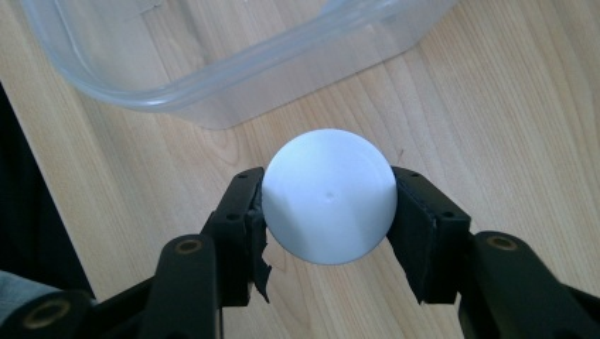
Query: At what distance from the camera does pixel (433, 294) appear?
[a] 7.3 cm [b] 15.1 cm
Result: a
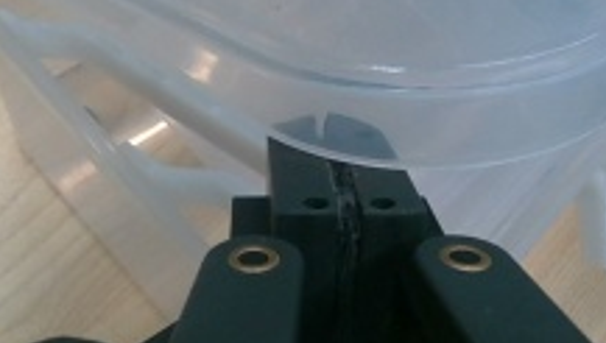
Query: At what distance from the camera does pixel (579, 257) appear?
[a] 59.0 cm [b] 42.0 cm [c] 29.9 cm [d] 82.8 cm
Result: c
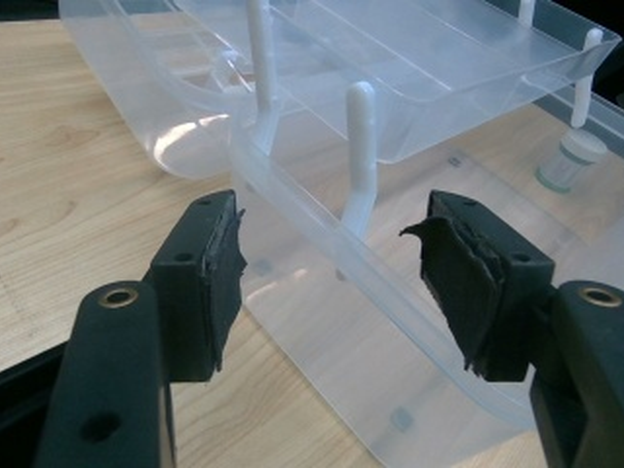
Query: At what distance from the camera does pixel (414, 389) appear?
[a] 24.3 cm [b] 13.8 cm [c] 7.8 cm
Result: a
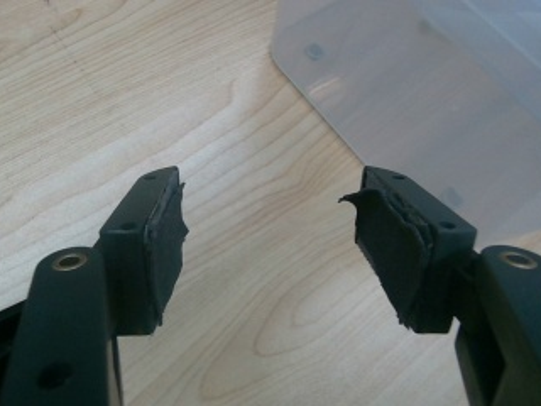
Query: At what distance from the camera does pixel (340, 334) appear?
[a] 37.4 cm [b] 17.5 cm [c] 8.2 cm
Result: b
